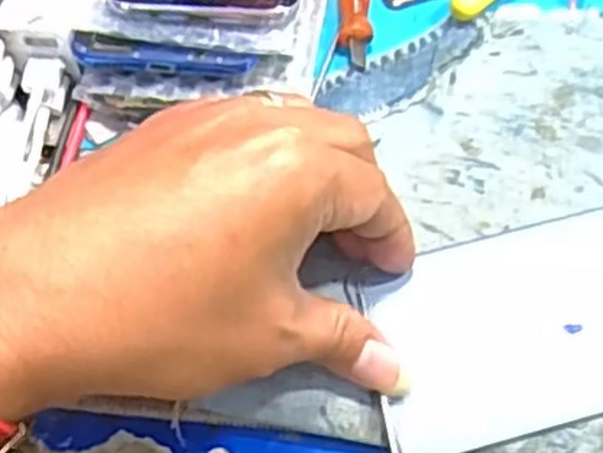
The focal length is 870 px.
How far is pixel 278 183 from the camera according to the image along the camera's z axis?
23.8 centimetres

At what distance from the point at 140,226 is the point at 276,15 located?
0.131m

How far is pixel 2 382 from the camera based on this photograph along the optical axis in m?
0.206

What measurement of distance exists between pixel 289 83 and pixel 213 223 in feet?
0.409

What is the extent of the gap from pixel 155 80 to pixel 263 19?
50 mm

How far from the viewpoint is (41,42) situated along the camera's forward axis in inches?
13.52

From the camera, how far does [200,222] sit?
9.03 inches

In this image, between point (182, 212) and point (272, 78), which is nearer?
point (182, 212)

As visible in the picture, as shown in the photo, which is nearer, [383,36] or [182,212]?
[182,212]

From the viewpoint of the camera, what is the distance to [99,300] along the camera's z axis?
21.6 centimetres

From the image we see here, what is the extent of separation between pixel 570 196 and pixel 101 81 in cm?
18.7

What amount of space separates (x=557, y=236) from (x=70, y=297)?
0.613ft

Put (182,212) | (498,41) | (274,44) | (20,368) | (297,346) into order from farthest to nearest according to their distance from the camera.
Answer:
(498,41), (274,44), (297,346), (182,212), (20,368)

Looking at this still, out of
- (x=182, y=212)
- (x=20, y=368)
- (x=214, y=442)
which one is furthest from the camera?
(x=214, y=442)

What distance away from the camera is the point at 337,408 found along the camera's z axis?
0.951 ft

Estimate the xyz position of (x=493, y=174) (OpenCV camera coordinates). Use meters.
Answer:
(0.074, -0.020, 0.335)

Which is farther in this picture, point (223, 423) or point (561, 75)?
point (561, 75)

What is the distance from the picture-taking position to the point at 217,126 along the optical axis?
0.250 meters

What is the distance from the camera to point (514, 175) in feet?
1.094

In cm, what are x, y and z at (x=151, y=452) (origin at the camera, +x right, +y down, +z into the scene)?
(-5.1, 7.7, 29.5)

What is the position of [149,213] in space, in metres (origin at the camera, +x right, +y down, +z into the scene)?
(-0.040, -0.003, 0.226)

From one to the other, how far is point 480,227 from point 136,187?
0.145m

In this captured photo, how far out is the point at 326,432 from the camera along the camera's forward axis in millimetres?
289
